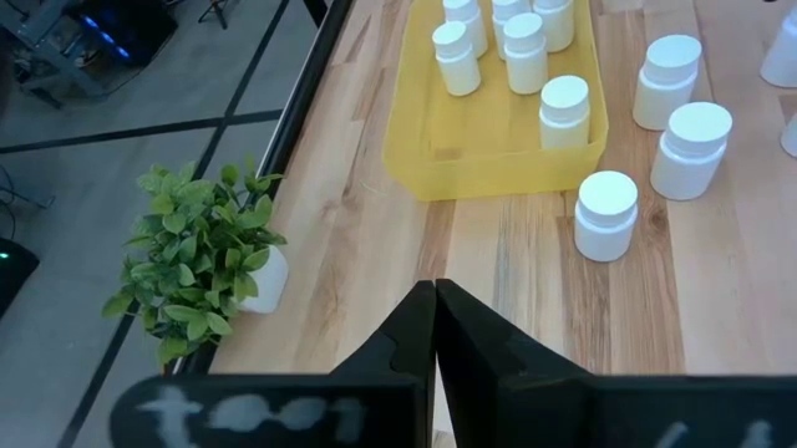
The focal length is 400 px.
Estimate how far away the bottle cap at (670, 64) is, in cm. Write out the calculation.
True size ≈ 3.8 cm
Endpoints: (667, 83), (677, 35)
Size in pixels = √((677 − 667)² + (83 − 35)²) = 49 px
Distance from the camera = focal length × true size ÷ size in pixels = 400 × 3.8 ÷ 49 = 31.0 cm
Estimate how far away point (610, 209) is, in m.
0.262
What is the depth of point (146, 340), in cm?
146.9
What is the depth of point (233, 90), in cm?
212.9
